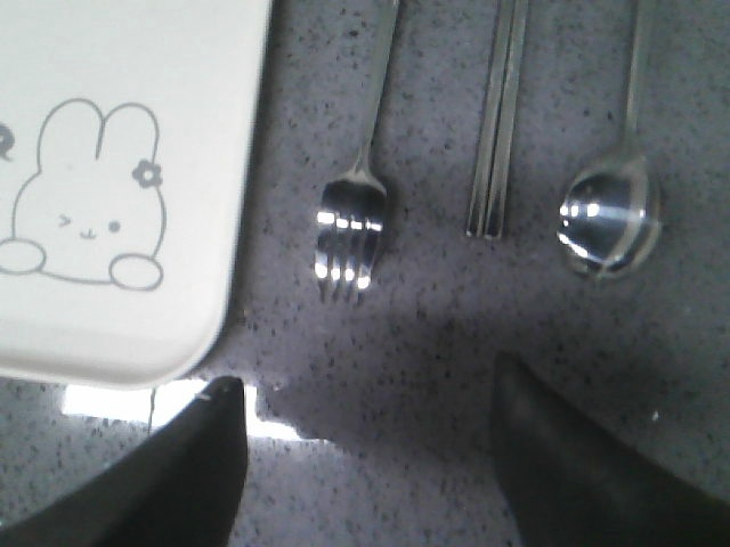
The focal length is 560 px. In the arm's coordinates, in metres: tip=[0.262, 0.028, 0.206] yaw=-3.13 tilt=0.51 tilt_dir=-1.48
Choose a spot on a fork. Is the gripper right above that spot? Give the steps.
Fork: at (350, 215)
Where the gripper would land: (386, 382)
Error right in the image ≈ -0.011 m
Error up in the image ≈ 0.061 m
Image right, in the arm's axes = (cos(yaw), sin(yaw)) = (cos(-3.13), sin(-3.13)) = (-1.000, -0.012)
Image up, in the arm's axes = (-sin(yaw), cos(yaw)) = (0.012, -1.000)
Move = error right × image right + error up × image up = -0.011 × (-1.000, -0.012) + 0.061 × (0.012, -1.000) = (0.012, -0.061) m
Target = tip + move = (0.262, 0.028) + (0.012, -0.061) = (0.274, -0.033) m
Distance to move = √(0.012² + (-0.061)²) = 0.062 m
Lined up (within 0.02 m)? 0.062 ≥ 0.02, so no
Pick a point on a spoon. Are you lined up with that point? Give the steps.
Spoon: at (609, 228)
Where the gripper would land: (386, 382)
Error right in the image ≈ 0.085 m
Error up in the image ≈ 0.055 m
Image right, in the arm's axes = (cos(yaw), sin(yaw)) = (cos(-3.13), sin(-3.13)) = (-1.000, -0.012)
Image up, in the arm's axes = (-sin(yaw), cos(yaw)) = (0.012, -1.000)
Move = error right × image right + error up × image up = 0.085 × (-1.000, -0.012) + 0.055 × (0.012, -1.000) = (-0.084, -0.056) m
Target = tip + move = (0.262, 0.028) + (-0.084, -0.056) = (0.178, -0.028) m
Distance to move = √((-0.084)² + (-0.056)²) = 0.101 m
Lined up (within 0.02 m)? 0.101 ≥ 0.02, so no
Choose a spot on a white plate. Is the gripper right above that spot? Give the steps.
White plate: at (128, 97)
Where the gripper would land: (386, 382)
Error right in the image ≈ -0.099 m
Error up in the image ≈ 0.113 m
Image right, in the arm's axes = (cos(yaw), sin(yaw)) = (cos(-3.13), sin(-3.13)) = (-1.000, -0.012)
Image up, in the arm's axes = (-sin(yaw), cos(yaw)) = (0.012, -1.000)
Move = error right × image right + error up × image up = -0.099 × (-1.000, -0.012) + 0.113 × (0.012, -1.000) = (0.100, -0.112) m
Target = tip + move = (0.262, 0.028) + (0.100, -0.112) = (0.362, -0.084) m
Distance to move = √(0.100² + (-0.112)²) = 0.150 m
Lined up (within 0.02 m)? 0.150 ≥ 0.02, so no
